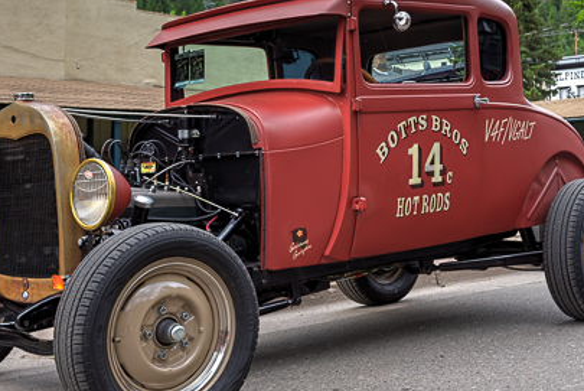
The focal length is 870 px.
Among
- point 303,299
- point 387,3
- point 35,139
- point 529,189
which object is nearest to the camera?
point 35,139

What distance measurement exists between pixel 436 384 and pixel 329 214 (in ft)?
3.56

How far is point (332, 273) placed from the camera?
5130 mm

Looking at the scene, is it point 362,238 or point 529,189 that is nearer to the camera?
point 362,238

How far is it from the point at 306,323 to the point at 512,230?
5.99 feet

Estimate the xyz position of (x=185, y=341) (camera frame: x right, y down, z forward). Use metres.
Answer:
(-0.47, 0.65, 4.03)

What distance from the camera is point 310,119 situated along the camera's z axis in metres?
4.90

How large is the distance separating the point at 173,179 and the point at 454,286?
460 cm

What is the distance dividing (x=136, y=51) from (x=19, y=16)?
193 inches

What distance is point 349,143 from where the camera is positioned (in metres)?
4.94

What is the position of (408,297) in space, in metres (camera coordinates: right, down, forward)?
(1.08, 0.94, 8.04)

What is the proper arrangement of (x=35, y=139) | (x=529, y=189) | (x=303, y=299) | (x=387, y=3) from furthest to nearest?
(x=303, y=299) → (x=529, y=189) → (x=387, y=3) → (x=35, y=139)

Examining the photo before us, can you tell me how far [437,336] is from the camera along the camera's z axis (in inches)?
237

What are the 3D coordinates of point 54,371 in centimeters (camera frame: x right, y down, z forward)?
(-150, 111, 580)

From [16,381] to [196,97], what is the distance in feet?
6.74

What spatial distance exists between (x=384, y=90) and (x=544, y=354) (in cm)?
188

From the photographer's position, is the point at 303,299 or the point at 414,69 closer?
the point at 414,69

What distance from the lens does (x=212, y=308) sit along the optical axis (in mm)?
4181

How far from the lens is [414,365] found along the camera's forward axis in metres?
5.17

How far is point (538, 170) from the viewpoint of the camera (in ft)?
20.3

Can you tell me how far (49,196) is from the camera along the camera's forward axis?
4.35 m

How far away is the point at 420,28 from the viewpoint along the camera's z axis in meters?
5.50

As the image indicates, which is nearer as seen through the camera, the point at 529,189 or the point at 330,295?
the point at 529,189
